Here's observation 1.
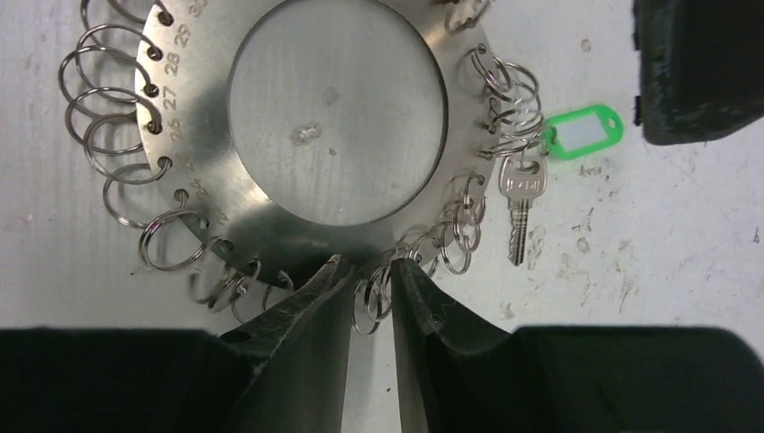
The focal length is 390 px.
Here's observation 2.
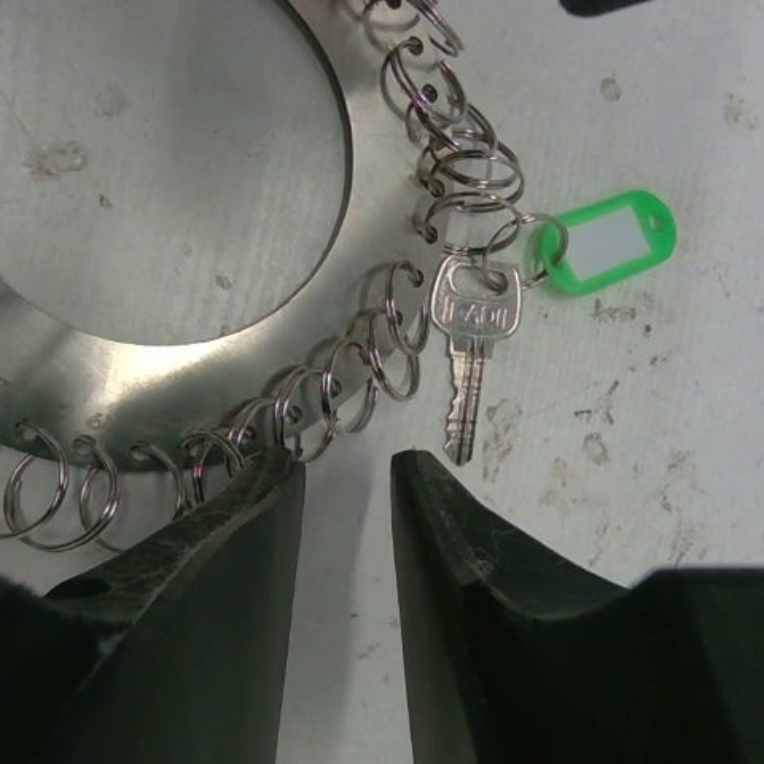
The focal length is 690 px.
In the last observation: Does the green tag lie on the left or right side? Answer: right
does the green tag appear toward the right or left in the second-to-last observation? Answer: right
